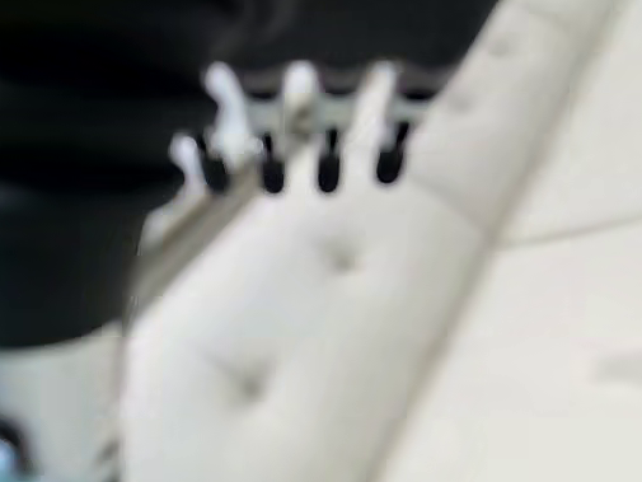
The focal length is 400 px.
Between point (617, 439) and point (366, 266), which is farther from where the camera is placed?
point (366, 266)

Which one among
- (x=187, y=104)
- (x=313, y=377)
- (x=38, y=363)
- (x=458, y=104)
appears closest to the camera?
(x=187, y=104)

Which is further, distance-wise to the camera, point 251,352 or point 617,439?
point 251,352

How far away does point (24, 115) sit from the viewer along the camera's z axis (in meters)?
0.053

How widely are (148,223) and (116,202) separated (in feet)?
0.082

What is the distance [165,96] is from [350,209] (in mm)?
499

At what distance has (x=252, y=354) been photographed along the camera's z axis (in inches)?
17.98

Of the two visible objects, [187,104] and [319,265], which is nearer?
[187,104]

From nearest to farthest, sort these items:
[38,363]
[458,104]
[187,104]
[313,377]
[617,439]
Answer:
[187,104], [38,363], [617,439], [313,377], [458,104]

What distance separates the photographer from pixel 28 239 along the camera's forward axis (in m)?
0.075

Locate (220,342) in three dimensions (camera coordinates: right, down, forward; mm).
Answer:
(-117, 119, 461)

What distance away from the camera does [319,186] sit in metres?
0.189

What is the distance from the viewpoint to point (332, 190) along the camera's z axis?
0.620 feet

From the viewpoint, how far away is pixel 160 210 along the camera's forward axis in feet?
0.294

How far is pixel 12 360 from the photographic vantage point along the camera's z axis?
101 mm

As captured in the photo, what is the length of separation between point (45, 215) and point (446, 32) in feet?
0.266

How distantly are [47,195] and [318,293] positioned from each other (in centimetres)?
44.5

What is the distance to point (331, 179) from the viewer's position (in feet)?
0.597

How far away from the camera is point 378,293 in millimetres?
503

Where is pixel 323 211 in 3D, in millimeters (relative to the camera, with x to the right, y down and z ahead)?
(3, -40, 551)

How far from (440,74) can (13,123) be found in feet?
0.272

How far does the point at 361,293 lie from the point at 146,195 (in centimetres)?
44.1

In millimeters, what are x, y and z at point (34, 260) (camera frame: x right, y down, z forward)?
(-58, 4, 79)
